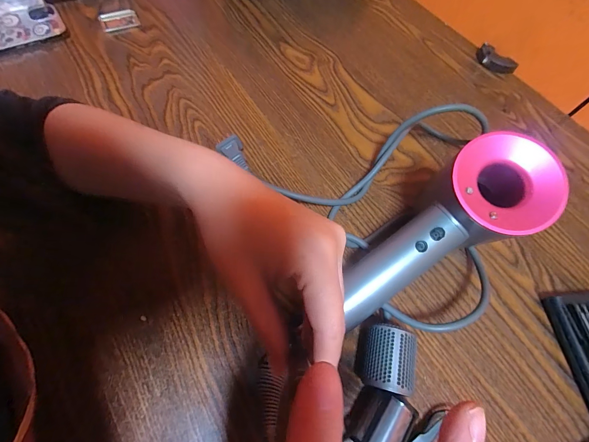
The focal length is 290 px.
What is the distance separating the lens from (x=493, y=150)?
210mm

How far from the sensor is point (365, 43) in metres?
0.43

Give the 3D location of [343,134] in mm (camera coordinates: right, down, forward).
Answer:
(61, -106, 352)

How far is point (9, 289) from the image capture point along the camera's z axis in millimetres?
221

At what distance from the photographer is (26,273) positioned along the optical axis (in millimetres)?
226

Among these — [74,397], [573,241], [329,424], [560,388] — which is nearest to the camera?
[329,424]

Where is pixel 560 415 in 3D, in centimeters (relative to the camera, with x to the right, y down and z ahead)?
(21.6, 15.8, 23.1)

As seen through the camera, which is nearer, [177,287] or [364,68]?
[177,287]

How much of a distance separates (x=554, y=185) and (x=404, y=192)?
0.444 ft

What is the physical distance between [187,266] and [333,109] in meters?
0.26

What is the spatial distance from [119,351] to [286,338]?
0.556 ft

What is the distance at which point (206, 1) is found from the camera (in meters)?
0.47

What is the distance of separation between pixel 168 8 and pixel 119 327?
0.48 meters

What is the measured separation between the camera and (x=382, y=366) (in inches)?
8.26

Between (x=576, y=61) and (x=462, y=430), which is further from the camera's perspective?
(x=576, y=61)

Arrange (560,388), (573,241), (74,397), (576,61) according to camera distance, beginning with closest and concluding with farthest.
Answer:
(74,397) → (560,388) → (573,241) → (576,61)

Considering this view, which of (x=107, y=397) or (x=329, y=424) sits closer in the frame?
(x=329, y=424)

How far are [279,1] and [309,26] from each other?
0.286 feet

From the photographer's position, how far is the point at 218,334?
24.3 cm

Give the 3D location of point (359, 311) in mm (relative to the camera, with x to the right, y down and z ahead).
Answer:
(51, 70, 222)

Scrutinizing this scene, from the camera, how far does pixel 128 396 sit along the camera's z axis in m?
0.22

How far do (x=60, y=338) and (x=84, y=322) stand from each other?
0.02 meters

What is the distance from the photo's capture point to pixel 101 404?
0.22 m
